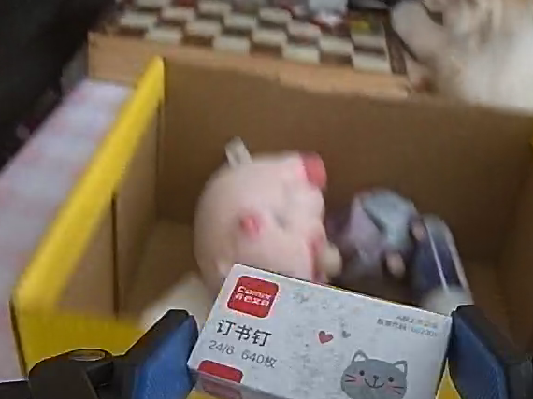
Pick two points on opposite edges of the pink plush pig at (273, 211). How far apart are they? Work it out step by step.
True span ≈ 6.5 cm
Edge pixels: (194, 221), (323, 206)
Span in the image = √((323 - 194)² + (221 - 206)²) = 130 px
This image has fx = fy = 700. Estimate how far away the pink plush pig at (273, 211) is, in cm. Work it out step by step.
Distance from the camera = focal length · true span / span in the image = 700 · 6.5 / 130 = 35.0 cm
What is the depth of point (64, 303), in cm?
24.0
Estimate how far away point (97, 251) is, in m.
0.288
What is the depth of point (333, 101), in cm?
39.4
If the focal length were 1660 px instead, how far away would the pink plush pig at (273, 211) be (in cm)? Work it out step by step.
Distance from the camera = focal length · true span / span in the image = 1660 · 6.5 / 130 = 83.0 cm
